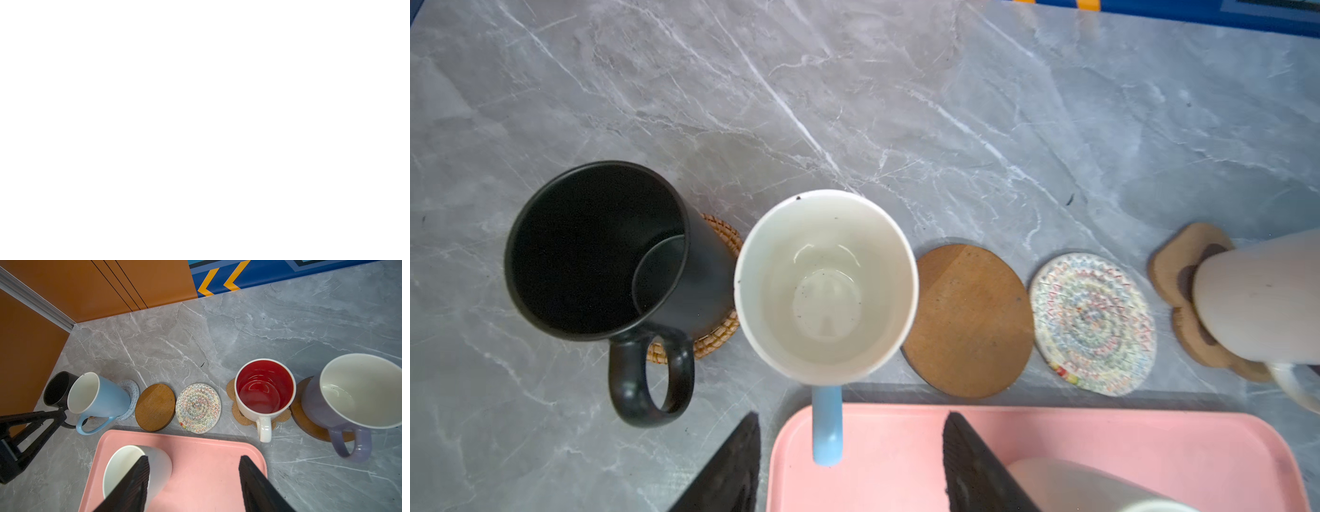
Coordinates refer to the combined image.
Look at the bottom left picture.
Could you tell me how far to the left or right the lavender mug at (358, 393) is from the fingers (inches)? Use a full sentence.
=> To be in line with the lavender mug at (358, 393), the fingertips should slide 10.0 inches right.
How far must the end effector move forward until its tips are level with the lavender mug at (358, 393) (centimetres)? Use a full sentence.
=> Looking down the gripper's axis, the fingertips are behind the lavender mug at (358, 393) by 12.3 centimetres.
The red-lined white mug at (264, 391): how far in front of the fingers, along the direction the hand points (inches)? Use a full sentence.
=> Moving straight along its axis, the tool tip reaches the level of the red-lined white mug at (264, 391) after 7.1 inches.
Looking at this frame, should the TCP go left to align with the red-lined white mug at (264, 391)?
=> No
